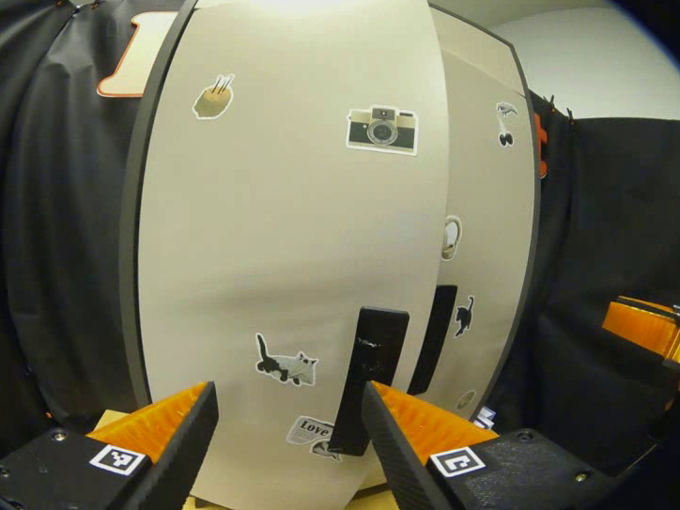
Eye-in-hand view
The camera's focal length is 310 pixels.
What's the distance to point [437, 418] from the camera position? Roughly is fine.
~0.10 metres
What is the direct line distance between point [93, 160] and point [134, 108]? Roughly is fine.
~0.15 metres
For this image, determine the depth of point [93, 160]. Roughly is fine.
~0.43 metres
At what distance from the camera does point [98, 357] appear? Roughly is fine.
~0.50 metres
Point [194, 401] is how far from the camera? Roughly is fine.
~0.11 metres
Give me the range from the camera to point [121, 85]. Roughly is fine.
~0.42 metres
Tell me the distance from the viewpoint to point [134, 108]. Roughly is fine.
~0.45 metres
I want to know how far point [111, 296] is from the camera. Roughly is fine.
~0.50 metres
